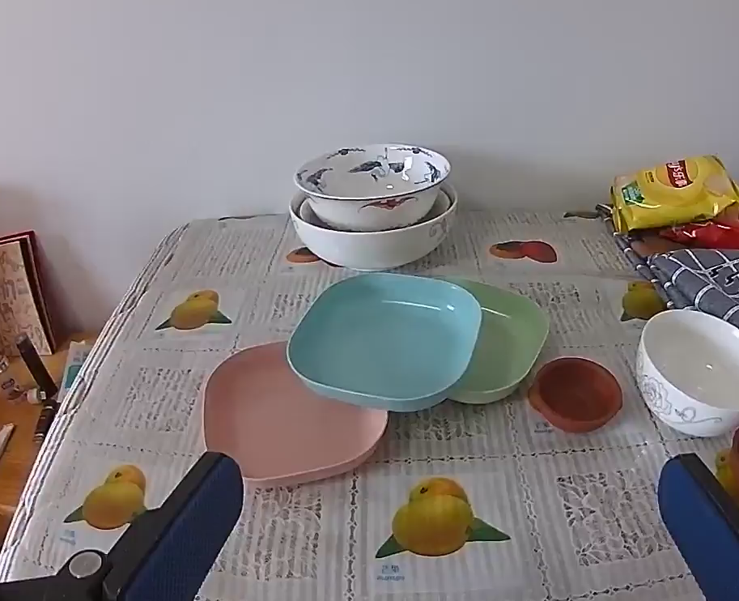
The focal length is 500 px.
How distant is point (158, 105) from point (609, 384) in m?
0.658

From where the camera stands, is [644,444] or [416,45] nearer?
[644,444]

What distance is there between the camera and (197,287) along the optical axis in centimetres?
55.9

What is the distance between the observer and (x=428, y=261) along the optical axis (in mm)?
574

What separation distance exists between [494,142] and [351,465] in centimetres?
49.4

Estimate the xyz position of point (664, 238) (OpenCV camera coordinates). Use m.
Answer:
(0.388, -0.087, 0.577)

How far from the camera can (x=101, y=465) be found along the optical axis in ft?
1.172

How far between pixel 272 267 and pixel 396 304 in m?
0.202

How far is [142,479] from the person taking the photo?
34.8 cm

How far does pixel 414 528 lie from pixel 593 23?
63.7 centimetres

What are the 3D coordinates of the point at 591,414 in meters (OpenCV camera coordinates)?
(0.171, 0.089, 0.355)

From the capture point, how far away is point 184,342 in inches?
18.91

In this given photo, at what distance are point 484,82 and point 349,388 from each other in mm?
453

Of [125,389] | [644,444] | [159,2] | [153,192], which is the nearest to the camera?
[644,444]

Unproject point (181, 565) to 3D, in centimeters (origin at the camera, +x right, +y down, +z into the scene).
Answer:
(-3.7, 4.9, 8.0)

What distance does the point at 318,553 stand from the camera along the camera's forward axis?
295 millimetres

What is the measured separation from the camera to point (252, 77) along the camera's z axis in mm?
608

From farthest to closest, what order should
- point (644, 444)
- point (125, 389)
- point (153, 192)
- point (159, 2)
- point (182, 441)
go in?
point (153, 192) > point (159, 2) > point (125, 389) > point (182, 441) > point (644, 444)

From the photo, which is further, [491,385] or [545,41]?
[545,41]

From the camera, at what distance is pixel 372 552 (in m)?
0.294

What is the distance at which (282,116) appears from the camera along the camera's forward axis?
63.6cm

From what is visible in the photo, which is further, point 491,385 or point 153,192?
point 153,192

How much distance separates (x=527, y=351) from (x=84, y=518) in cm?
40.1
